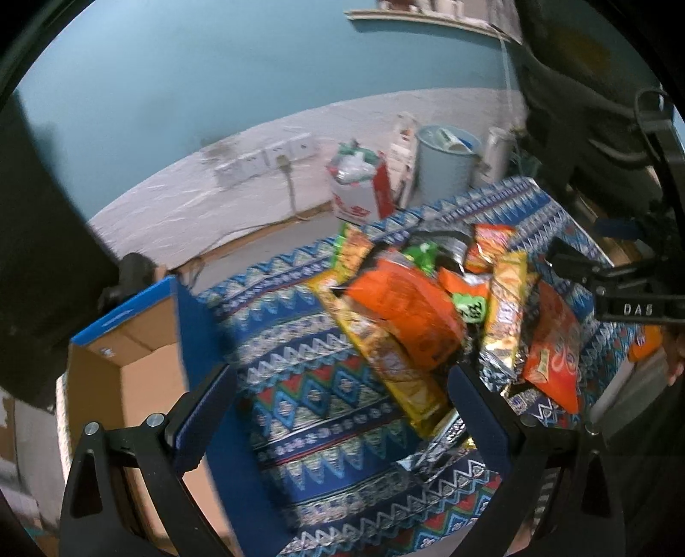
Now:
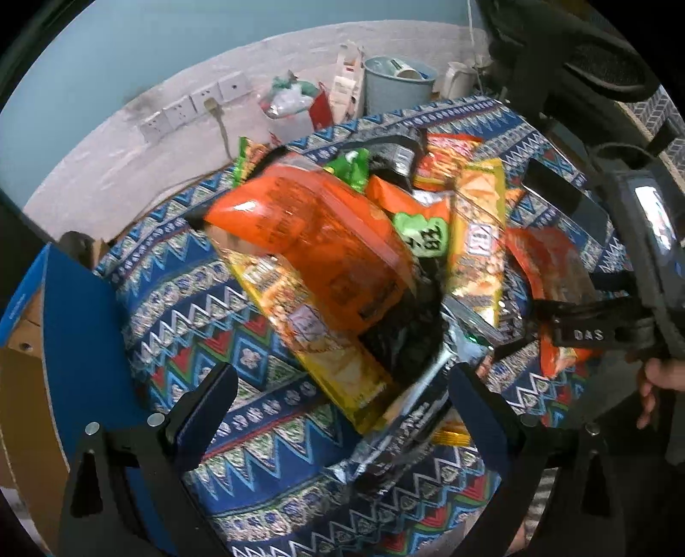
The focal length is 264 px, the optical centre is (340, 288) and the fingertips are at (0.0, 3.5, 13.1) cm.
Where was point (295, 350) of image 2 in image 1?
[384, 380]
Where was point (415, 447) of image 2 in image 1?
[455, 449]
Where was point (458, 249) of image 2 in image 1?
[492, 318]
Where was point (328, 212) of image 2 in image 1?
[420, 296]
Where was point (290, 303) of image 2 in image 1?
[382, 349]
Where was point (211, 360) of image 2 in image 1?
[317, 385]
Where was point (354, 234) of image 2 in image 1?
[433, 310]
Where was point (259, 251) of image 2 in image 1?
[377, 316]
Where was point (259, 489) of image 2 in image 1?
[345, 477]
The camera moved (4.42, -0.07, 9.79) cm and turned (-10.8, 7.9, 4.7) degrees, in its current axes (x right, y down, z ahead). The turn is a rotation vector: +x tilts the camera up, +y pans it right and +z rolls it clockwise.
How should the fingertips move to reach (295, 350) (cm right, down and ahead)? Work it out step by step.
In image 1: (384, 380)
Lens distortion: too large to triangulate
Depth ≈ 16.9 cm
Right of the camera ≈ -3.0 cm
Down from the camera ≈ 4.1 cm
From the fingertips = (right, down, depth) - fingertips = (-3.0, 4.1, 16.9) - (0.0, 3.5, 13.1) = (-3.0, 0.6, 3.8) cm
Would closing now pinch that exact spot? no
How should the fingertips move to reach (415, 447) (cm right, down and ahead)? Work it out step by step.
In image 1: (455, 449)
Lens distortion: too large to triangulate
Depth ≈ 13.1 cm
Right of the camera ≈ 4.4 cm
Down from the camera ≈ 9.4 cm
From the fingertips = (right, down, depth) - fingertips = (4.4, 9.4, 13.1) - (0.0, 3.5, 13.1) = (4.4, 5.9, 0.0) cm
Would closing now pinch that exact spot? no
